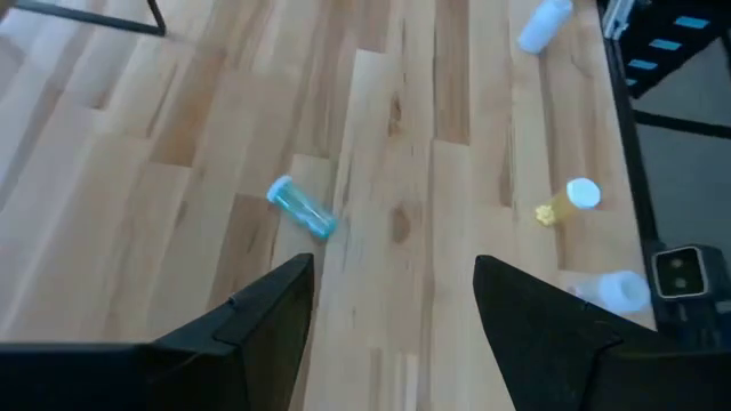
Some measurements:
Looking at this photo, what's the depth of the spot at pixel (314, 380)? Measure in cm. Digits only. 29.3
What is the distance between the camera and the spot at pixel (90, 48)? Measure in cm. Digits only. 36.5
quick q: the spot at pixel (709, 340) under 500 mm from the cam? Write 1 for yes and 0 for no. 1
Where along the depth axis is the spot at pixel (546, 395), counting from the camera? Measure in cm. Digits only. 7.3
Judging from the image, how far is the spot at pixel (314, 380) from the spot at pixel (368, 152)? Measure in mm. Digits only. 212
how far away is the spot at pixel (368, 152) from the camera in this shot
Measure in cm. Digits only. 36.9
